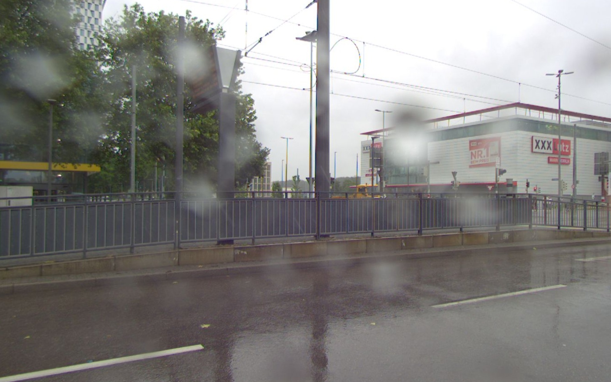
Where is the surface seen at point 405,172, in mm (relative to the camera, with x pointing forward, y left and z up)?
(78911, -17509, 3046)

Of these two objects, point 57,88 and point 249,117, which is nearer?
point 57,88

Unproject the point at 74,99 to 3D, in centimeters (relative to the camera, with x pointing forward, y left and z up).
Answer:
(3156, 1591, 607)

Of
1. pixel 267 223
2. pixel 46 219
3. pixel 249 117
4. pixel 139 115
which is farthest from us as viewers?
pixel 249 117

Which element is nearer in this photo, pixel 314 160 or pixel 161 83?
pixel 314 160

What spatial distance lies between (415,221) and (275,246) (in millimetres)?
3776

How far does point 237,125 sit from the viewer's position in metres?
39.4

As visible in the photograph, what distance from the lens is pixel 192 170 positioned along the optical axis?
37.3 metres

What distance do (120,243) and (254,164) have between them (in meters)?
50.8

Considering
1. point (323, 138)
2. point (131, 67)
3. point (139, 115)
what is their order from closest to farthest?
point (131, 67), point (323, 138), point (139, 115)

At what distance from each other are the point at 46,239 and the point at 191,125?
29.1 metres

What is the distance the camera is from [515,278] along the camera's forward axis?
12.8m

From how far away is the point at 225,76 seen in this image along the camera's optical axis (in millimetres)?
8555

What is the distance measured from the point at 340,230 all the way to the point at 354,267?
2.89 feet

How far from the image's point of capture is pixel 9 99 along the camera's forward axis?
3285 centimetres

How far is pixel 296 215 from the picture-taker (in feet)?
29.8

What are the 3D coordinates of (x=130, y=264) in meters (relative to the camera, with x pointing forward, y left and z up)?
(7.29, 2.79, -1.12)

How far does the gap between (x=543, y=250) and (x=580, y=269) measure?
6.94ft

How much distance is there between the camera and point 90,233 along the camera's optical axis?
282 inches

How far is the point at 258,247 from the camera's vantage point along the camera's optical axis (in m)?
8.45

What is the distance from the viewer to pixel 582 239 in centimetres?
1323

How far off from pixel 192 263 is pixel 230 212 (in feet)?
3.70

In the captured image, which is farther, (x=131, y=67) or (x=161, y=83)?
(x=161, y=83)
